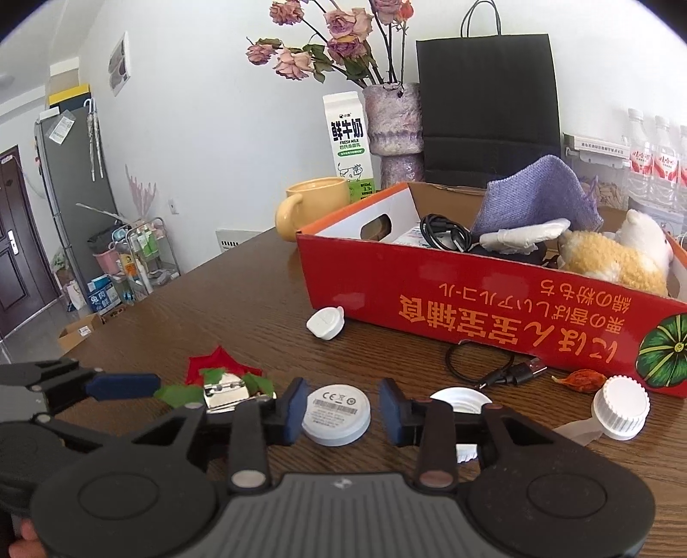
Query: What's the range from the camera to the white round disc at (337, 414) (inches)?
Result: 6.6
Query: Which lies at the greater depth: the spot at pixel (226, 260) or the spot at pixel (556, 173)?
Result: spot at pixel (226, 260)
Query: The spot at pixel (105, 489) vs the white plug cap at (326, 322), which is nearer the lens?
Result: spot at pixel (105, 489)
Query: what is distance of the red cardboard box at (472, 301) to the camera
In inches, please.
Result: 7.4
Query: What's the spatial distance between the red cardboard box at (472, 301) and the white round disc at (337, 414) (inches)?
Result: 4.2
Query: Tell me the distance from the viewpoint to the white lid at (462, 397). In inches, please.
Result: 6.3
